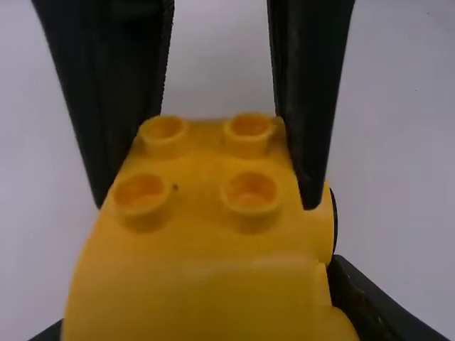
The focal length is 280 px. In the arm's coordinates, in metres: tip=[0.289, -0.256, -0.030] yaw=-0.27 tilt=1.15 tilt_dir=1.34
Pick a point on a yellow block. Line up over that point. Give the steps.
Yellow block: pixel (204, 249)
Going straight down, the gripper lands at: (235, 273)
Gap right in the image ≈ 0.001 m
Gap up in the image ≈ -0.017 m (as if seen from straight overhead; perspective puts the point's pixel above the landing spot)
Image right, in the arm's axes = (cos(yaw), sin(yaw)) = (cos(-0.27), sin(-0.27)) = (0.964, -0.267)
Image up, in the arm's axes = (-sin(yaw), cos(yaw)) = (0.267, 0.964)
Move = gap right × image right + gap up × image up = 0.001 × (0.964, -0.267) + (-0.017) × (0.267, 0.964) = (-0.004, -0.017) m
New position = tip + move = (0.289, -0.256) + (-0.004, -0.017) = (0.285, -0.273) m
Length of the move = √((-0.004)² + (-0.017)²) = 0.017 m
Already lined up (within 0.02 m)? 0.017 < 0.02, so yes
